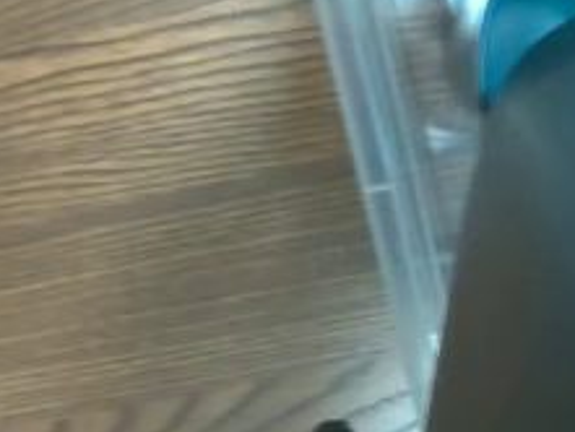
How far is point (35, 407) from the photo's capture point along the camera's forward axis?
402mm

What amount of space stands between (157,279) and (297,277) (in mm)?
61

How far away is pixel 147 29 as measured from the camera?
357 mm

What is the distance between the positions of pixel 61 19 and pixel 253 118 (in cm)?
8.9

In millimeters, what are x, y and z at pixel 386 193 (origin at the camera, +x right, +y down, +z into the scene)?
(27, -6, 230)

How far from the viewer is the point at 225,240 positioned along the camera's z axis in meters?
0.373

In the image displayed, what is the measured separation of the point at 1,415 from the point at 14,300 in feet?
0.180

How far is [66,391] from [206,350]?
0.067 m

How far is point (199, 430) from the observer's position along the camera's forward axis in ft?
1.297

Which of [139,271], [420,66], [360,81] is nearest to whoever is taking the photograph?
[360,81]

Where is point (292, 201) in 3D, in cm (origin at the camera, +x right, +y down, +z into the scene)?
(0.3, -0.7, 36.6)

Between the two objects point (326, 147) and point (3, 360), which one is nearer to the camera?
point (326, 147)

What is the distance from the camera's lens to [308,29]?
348mm

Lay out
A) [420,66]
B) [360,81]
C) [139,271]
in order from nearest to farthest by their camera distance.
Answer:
1. [360,81]
2. [420,66]
3. [139,271]

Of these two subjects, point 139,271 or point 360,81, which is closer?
point 360,81

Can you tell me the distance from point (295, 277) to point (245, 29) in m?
0.108

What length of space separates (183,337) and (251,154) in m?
0.088

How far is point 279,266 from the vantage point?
1.224 feet

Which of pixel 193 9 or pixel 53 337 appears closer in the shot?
pixel 193 9

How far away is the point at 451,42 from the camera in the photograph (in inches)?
13.35

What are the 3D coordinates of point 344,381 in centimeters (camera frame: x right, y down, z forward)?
(2.7, 7.3, 38.1)

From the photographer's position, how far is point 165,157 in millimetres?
368

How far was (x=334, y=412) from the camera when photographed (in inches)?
15.19
